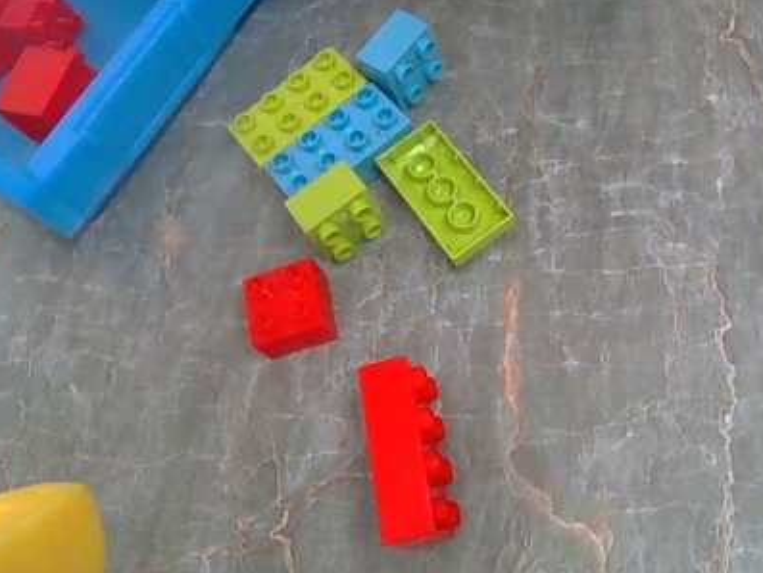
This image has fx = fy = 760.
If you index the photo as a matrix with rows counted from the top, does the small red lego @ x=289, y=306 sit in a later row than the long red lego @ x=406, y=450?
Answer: No.
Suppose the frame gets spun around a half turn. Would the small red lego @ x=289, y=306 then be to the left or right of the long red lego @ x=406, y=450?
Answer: Right.
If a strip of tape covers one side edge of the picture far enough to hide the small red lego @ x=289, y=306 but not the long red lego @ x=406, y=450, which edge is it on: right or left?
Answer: Left.
